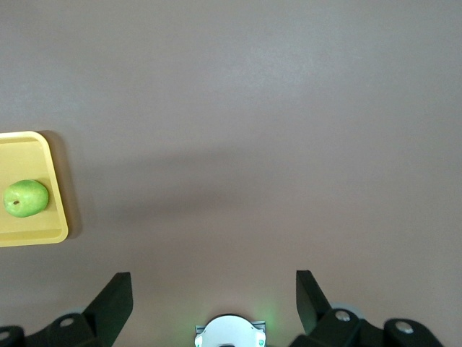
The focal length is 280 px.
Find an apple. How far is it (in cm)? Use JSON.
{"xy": [26, 199], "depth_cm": 59.0}
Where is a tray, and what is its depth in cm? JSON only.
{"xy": [32, 155], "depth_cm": 62.5}
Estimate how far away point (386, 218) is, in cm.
65.5
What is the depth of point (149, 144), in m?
0.623
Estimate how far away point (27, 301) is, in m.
0.733
